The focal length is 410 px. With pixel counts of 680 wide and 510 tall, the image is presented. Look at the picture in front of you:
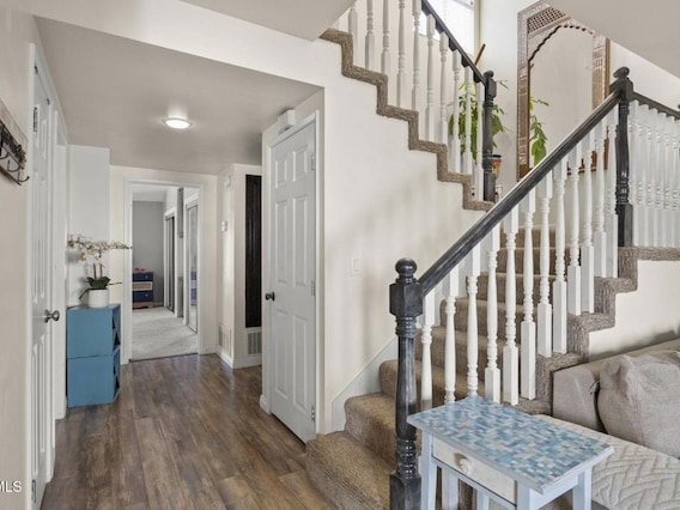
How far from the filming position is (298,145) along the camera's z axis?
111 inches

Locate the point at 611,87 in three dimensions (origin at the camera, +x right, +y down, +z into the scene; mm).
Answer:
(1464, -902, 2182)

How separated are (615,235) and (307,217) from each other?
176 centimetres

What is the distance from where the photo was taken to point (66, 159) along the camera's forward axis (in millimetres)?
3519

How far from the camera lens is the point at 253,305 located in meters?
4.65

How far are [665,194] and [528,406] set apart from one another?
5.54 feet

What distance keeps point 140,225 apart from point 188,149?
6519 millimetres

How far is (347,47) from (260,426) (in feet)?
8.64

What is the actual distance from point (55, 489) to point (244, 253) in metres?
2.74

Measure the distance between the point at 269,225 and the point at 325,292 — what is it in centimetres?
100

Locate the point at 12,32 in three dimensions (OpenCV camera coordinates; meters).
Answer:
(-1.10, -0.75, 1.43)

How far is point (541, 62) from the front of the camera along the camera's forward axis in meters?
3.82

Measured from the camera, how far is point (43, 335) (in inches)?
89.2

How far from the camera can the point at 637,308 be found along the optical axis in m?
2.17

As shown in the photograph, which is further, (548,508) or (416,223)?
(416,223)

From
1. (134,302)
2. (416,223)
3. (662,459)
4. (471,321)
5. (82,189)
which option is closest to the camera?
(662,459)

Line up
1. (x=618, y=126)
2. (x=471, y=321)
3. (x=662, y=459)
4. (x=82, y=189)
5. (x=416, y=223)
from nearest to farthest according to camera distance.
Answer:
(x=662, y=459)
(x=471, y=321)
(x=618, y=126)
(x=416, y=223)
(x=82, y=189)

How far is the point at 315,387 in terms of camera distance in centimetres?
258

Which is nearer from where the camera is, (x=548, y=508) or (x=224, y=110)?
(x=548, y=508)

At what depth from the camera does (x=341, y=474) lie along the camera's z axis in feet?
6.61

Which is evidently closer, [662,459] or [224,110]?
[662,459]

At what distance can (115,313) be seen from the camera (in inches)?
149

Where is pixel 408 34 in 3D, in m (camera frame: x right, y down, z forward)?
(0.72, -2.31, 4.29)
